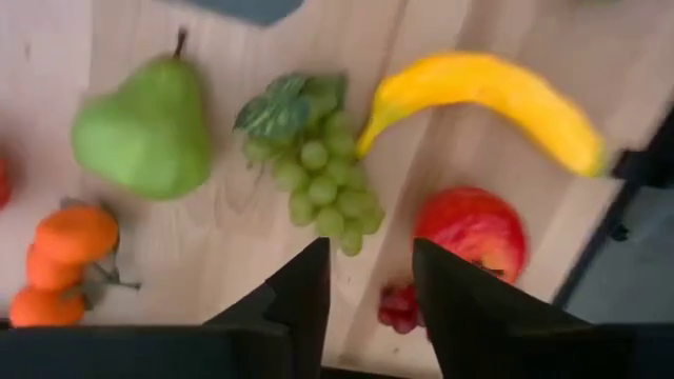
Query: If the camera had to dodge the banana, which way should it dodge, right or left?
Result: left
Query: After mirroring the image left-to-right, on which side of the gripper, left or right, would the banana sit?
Result: left
